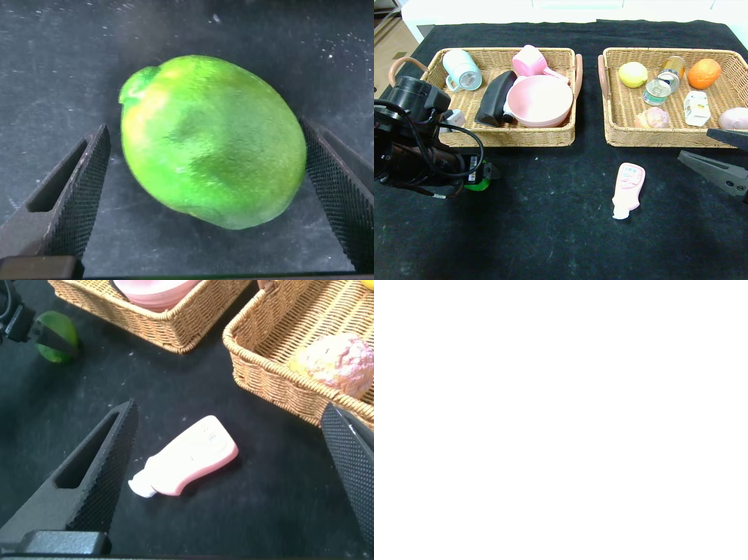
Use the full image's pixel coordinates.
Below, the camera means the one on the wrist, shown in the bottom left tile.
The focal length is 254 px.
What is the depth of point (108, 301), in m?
0.361
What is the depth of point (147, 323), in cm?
34.3
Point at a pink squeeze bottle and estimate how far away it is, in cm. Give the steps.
Position in the image: (193, 455)
Edges: (138, 495), (227, 432)
Span in the image = sqrt((227 - 138)**2 + (495 - 432)**2) = 109 px
Physical span ~ 11.1 cm
Distance from the camera = focal length * physical span / span in the image = 254 * 11.1 / 109 = 25.9 cm
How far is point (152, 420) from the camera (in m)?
0.321
